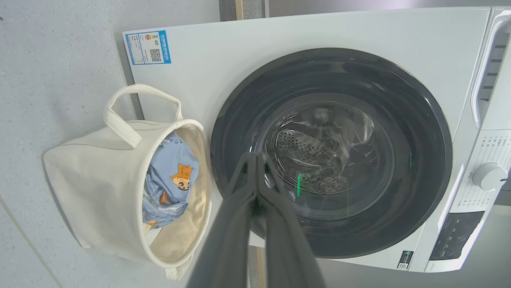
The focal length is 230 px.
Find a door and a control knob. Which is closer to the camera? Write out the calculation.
Door: pixel (331, 151), depth ≈ 53.7 cm
Control knob: pixel (488, 177), depth ≈ 43.4 cm
Comparison: 43.4 < 53.7
Closer to the camera: control knob
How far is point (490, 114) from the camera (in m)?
0.40
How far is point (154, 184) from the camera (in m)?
0.41
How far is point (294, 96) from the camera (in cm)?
46.1
